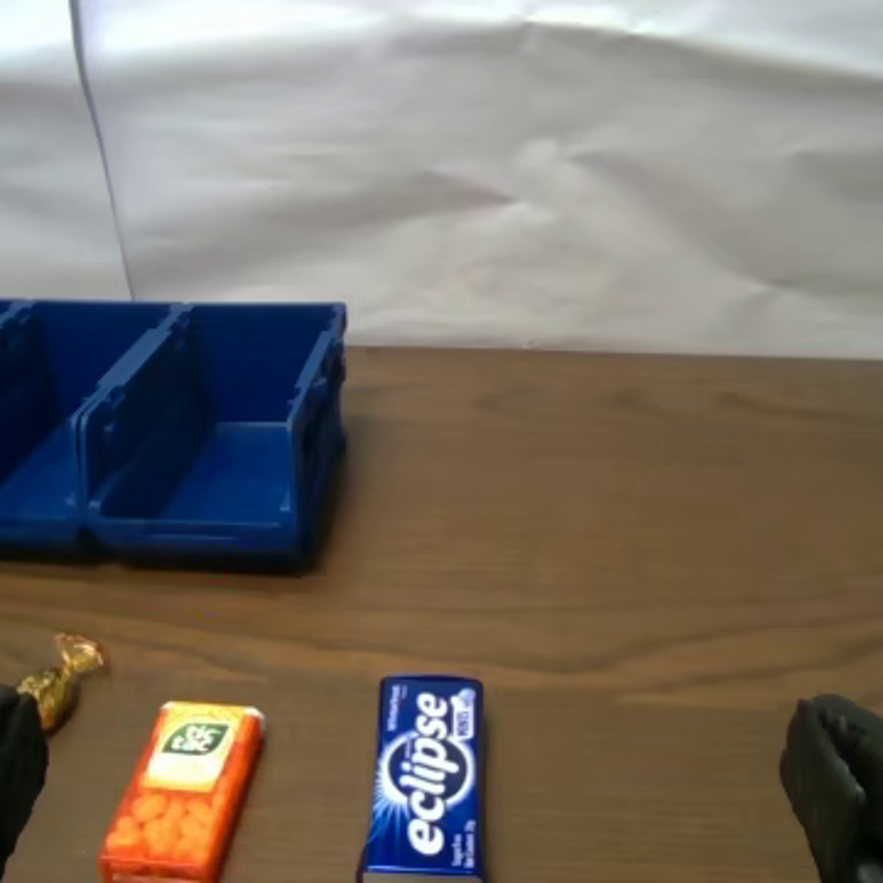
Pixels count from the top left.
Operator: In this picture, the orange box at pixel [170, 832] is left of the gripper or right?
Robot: left
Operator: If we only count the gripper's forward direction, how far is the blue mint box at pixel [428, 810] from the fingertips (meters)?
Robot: 0.094m
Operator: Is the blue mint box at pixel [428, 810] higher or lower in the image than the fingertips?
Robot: lower
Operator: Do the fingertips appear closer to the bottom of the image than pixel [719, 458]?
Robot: yes
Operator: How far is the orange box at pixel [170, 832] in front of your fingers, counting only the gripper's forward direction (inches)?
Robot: 3.6in
